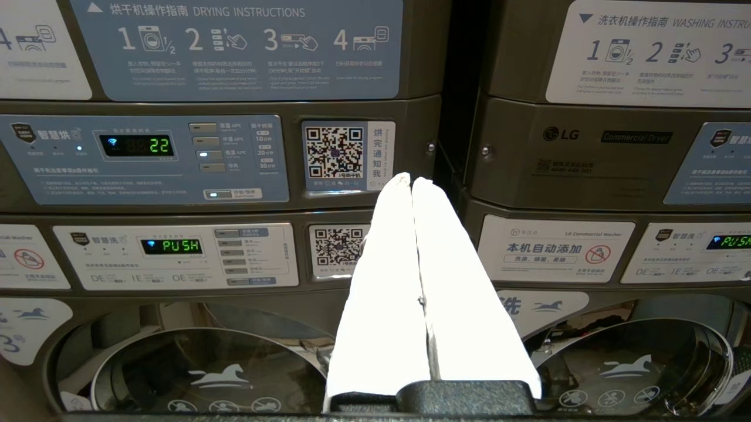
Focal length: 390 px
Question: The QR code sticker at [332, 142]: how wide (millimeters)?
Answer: Roughly 60 mm.

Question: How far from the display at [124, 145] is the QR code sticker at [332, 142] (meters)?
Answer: The distance is about 0.216 m.

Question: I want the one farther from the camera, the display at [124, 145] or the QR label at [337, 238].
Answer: The more distant is the QR label.

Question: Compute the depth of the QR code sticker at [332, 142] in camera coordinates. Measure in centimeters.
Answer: About 42.3 cm.

